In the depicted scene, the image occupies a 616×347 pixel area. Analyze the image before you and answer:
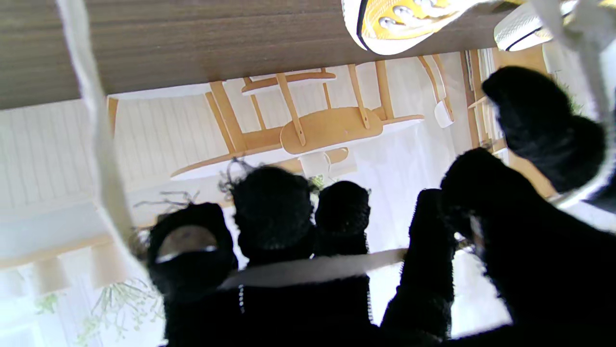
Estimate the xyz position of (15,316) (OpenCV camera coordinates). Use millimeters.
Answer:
(-308, 146, 270)

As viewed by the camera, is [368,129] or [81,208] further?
[368,129]

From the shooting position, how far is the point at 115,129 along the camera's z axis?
1.065 feet

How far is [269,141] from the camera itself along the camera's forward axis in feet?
1.230

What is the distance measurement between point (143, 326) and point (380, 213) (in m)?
0.364

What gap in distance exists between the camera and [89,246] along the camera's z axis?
0.300 metres

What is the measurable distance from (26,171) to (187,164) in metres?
0.171

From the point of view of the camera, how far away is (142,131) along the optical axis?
1.095ft

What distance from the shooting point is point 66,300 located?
0.942 feet

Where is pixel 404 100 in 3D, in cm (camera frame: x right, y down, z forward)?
(16.9, -13.2, 45.2)

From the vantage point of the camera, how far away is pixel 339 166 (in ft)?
1.344

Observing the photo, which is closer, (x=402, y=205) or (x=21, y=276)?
(x=21, y=276)

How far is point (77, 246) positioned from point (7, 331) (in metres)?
0.102

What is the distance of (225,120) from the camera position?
359 mm

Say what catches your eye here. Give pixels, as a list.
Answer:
- shoelace (308, 270)

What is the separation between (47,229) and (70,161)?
0.080 m

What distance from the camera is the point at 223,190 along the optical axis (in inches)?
13.98
